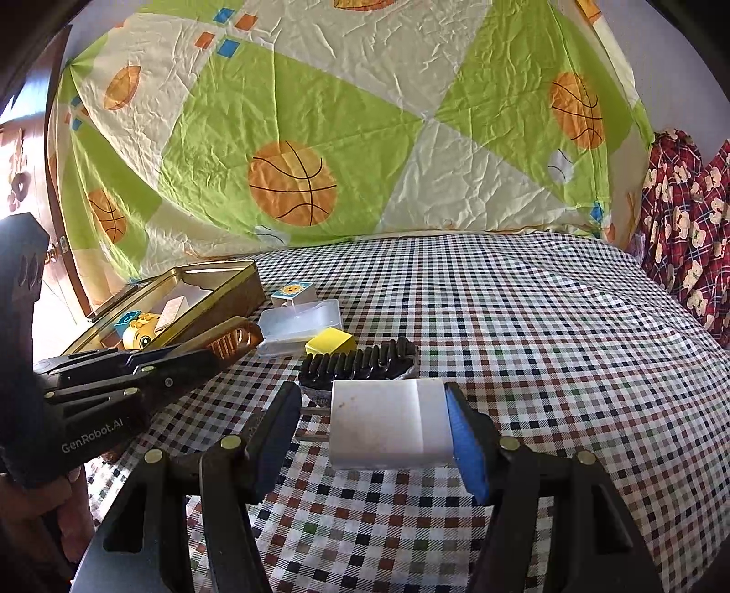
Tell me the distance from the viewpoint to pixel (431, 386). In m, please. 0.111 m
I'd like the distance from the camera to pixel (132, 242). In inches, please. 18.8 in
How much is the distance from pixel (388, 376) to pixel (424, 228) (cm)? 37.6 cm
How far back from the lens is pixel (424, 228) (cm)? 46.6 cm
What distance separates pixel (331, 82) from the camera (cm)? 33.2 cm
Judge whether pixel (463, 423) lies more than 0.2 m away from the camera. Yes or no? No
